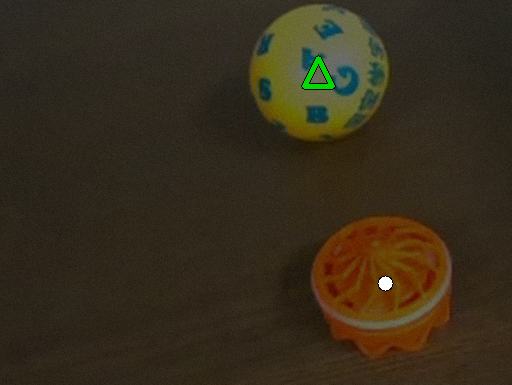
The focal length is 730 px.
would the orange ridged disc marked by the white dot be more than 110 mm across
no
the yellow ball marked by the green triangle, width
about 65 mm
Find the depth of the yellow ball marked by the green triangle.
about 318 mm
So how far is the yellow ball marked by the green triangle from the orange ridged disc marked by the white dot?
about 104 mm
